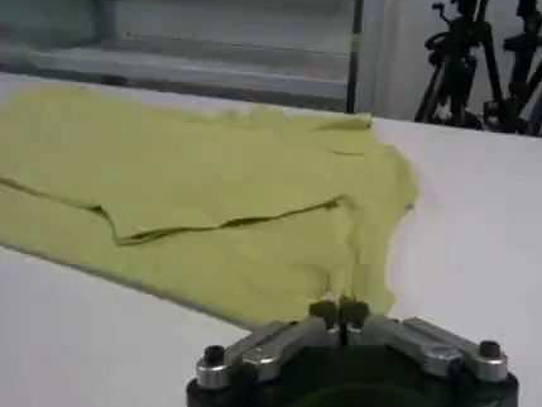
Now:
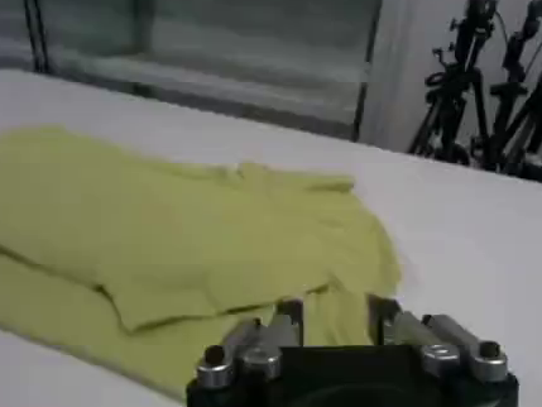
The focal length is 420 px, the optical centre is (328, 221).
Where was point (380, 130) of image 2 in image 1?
[379, 106]
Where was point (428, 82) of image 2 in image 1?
[429, 45]
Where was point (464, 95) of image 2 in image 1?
[473, 52]
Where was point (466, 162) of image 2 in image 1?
[482, 129]
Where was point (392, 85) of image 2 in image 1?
[387, 54]
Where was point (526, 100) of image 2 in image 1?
out of view
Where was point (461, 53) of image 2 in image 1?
[467, 4]
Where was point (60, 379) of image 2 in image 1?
out of view
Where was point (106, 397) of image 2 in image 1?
out of view
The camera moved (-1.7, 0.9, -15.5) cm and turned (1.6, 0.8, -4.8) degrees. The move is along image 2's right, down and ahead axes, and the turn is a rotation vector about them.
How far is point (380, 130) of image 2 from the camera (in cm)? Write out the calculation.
Match in image 1: (379, 106)
Lens distortion: small
Corrected for the turn = (379, 106) rotated by (-1.6, -0.8, 4.8) degrees = (382, 123)
Disparity in y = 123 - 130 = -7 px, too small to triangulate
Depth: about 165.9 cm
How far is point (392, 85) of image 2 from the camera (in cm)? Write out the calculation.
Match in image 1: (387, 54)
Lens distortion: small
Corrected for the turn = (387, 54) rotated by (-1.6, -0.8, 4.8) degrees = (394, 73)
Disparity in y = 73 - 85 = -12 px
Pixels from centre = 73 - 221 = -148 px
Depth = (focal length * move down - pixels from centre * move ahead) / disparity = (420 * 0.9 - (-148) * (-15.5)) / (-12) = (378 - 2294) / (-12) = -1916 / (-12) = 159.7 cm
